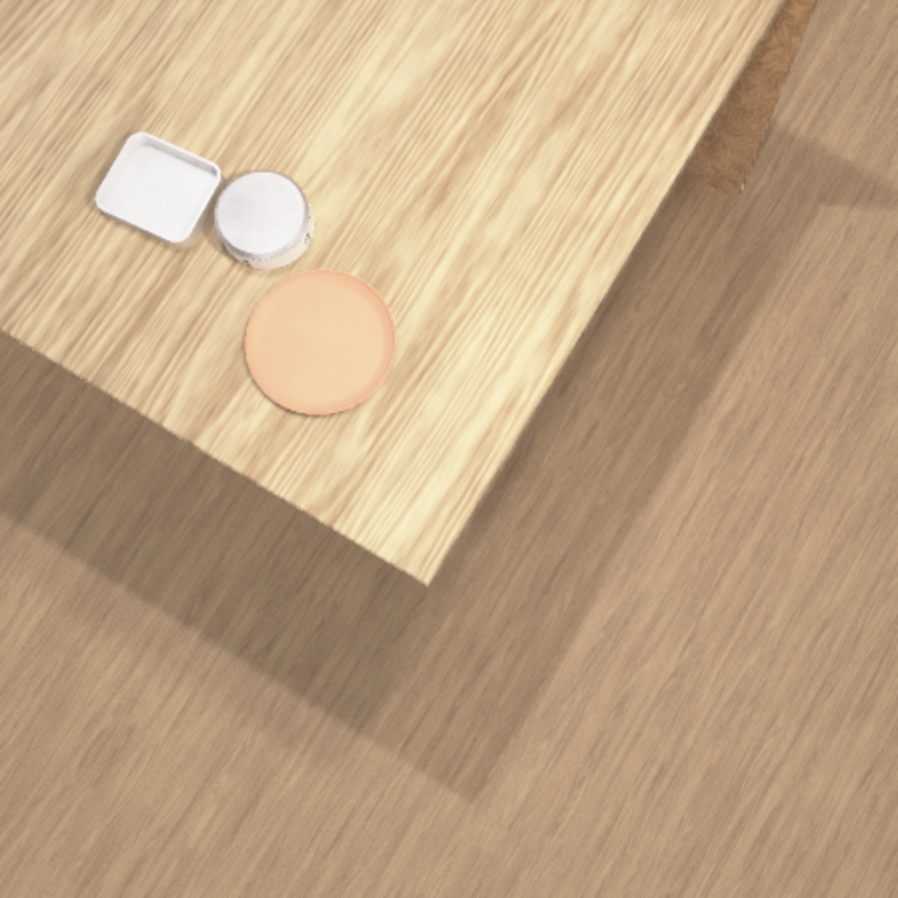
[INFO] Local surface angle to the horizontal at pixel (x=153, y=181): 0 degrees
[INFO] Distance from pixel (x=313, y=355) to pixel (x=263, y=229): 12 cm
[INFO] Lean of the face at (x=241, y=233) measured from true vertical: 90 degrees
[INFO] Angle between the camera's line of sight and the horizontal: 78 degrees
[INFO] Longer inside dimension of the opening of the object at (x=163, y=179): 9 cm
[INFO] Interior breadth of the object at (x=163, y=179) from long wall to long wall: 8 cm
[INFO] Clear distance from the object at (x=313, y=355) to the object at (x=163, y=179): 9 cm
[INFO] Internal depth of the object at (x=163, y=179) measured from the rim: 2 cm
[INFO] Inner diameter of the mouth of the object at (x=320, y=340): 13 cm
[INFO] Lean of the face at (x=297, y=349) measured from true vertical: 90 degrees
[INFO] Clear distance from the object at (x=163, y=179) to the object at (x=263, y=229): 1 cm
